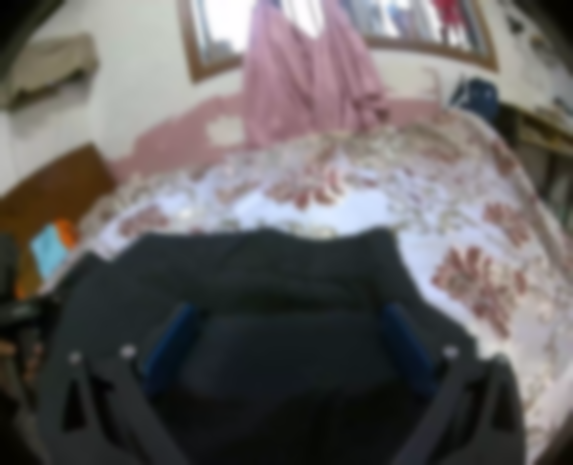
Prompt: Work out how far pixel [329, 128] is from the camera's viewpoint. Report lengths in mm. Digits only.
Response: 881

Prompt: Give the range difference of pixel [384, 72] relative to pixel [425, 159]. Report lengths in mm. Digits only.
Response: 166

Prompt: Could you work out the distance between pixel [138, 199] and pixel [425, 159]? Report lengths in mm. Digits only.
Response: 1155

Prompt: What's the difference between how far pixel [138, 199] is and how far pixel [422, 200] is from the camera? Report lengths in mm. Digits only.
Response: 508

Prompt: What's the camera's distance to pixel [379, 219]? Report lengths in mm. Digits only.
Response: 254

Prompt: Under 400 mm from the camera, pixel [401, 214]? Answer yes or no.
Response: yes

